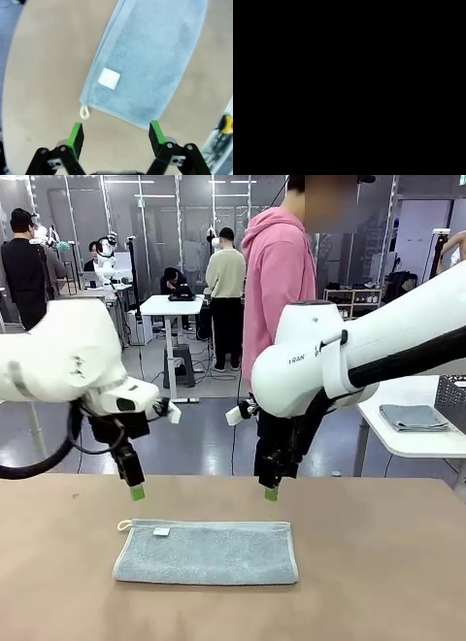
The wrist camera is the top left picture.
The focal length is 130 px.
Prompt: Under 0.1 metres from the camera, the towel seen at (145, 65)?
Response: No.

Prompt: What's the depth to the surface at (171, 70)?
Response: 26 centimetres.

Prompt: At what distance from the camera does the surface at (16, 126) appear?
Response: 28 centimetres.

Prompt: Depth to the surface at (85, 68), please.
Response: 25 centimetres.

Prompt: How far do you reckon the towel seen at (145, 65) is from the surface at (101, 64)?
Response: 9 centimetres.

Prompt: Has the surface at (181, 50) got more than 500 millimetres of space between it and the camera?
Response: No.

